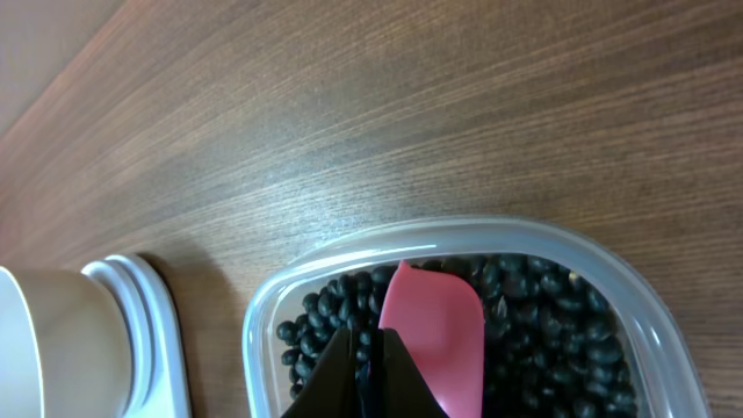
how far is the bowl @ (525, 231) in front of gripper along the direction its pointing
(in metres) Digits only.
0.027
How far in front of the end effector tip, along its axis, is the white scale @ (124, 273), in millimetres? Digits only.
198
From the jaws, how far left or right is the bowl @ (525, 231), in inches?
1.8 right
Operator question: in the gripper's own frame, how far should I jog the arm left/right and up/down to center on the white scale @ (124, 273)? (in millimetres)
212 left, 115 down
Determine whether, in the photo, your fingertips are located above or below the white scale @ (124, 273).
below
